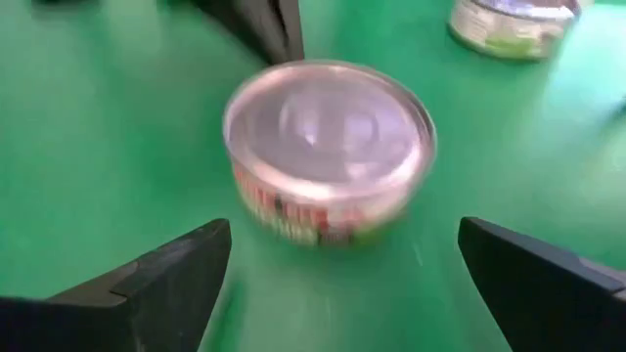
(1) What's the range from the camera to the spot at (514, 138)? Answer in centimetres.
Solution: 18.3
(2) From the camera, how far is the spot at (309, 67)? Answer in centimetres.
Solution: 14.9
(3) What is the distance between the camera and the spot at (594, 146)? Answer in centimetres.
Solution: 18.3
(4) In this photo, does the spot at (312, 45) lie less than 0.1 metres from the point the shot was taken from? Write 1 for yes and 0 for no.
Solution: 0
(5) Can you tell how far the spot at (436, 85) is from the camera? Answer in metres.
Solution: 0.215
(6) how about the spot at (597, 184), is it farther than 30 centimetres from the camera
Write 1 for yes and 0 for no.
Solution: 0
